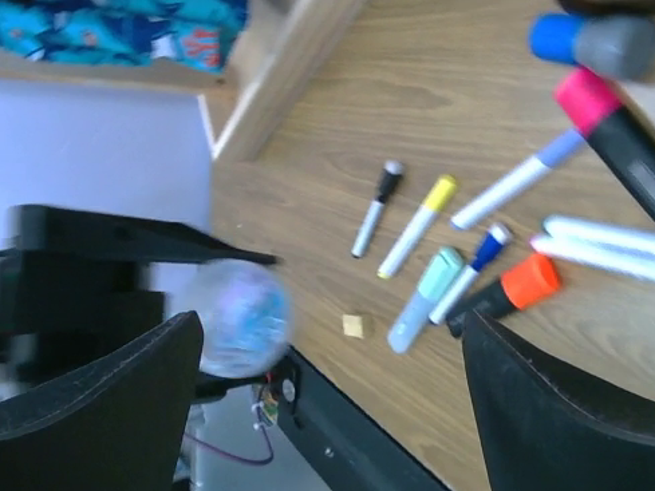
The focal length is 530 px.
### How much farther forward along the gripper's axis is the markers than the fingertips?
Around 3.9 inches

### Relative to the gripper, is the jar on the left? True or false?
True

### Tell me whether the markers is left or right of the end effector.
Right

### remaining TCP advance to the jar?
Around 2.5 inches

